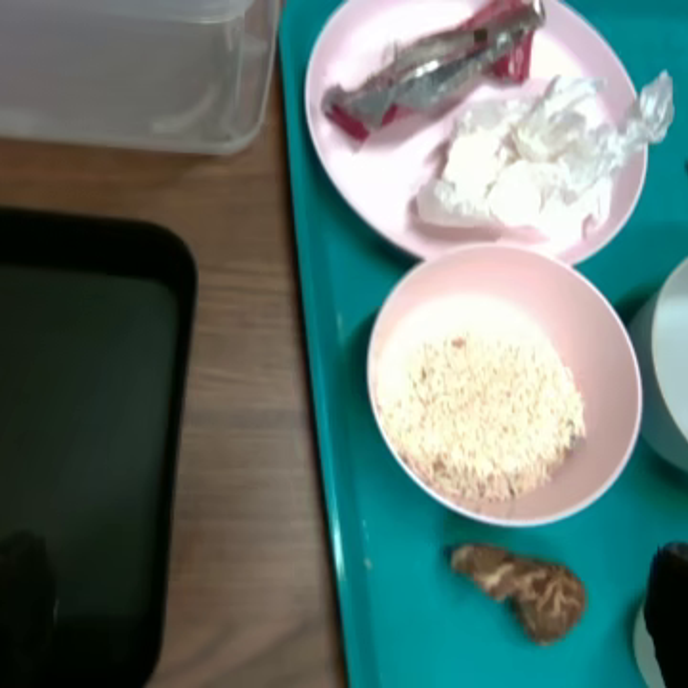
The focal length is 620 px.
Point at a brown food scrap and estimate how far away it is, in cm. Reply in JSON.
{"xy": [539, 585], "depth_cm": 25.6}
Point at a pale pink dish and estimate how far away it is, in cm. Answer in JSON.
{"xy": [379, 171], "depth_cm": 32.2}
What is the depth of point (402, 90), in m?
0.294
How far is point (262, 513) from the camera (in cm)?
27.6
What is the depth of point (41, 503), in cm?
25.9
